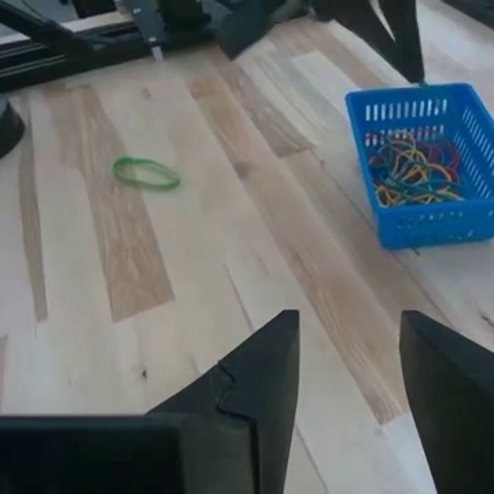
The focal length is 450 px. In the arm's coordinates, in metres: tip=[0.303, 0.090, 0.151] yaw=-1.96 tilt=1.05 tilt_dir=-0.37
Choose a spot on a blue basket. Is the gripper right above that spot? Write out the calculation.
Blue basket: pixel (431, 110)
Spot straight below the gripper: (342, 487)
Offset right in the picture ~ 0.096 m
Offset up in the picture ~ 0.304 m
Picture right, in the arm's axes = (cos(yaw), sin(yaw)) = (cos(-1.96), sin(-1.96)) = (-0.379, -0.925)
Picture up, in the arm's axes = (-sin(yaw), cos(yaw)) = (0.925, -0.379)
Move = offset right * picture right + offset up * picture up = 0.096 * (-0.379, -0.925) + 0.304 * (0.925, -0.379) = (0.245, -0.204) m
New position = tip + move = (0.303, 0.090) + (0.245, -0.204) = (0.548, -0.114) m
Length of the move = sqrt(0.245**2 + (-0.204)**2) = 0.319 m
Lined up (within 0.02 m)? 0.319 >= 0.02, so no
